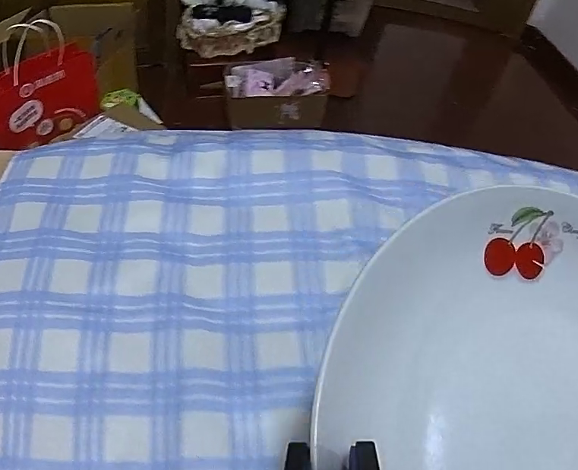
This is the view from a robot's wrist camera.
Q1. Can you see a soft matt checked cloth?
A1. Yep

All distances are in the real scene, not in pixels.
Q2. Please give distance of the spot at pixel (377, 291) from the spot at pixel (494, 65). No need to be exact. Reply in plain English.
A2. Around 1890 millimetres, point to point.

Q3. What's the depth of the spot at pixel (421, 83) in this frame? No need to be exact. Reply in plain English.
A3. It's 1441 millimetres away.

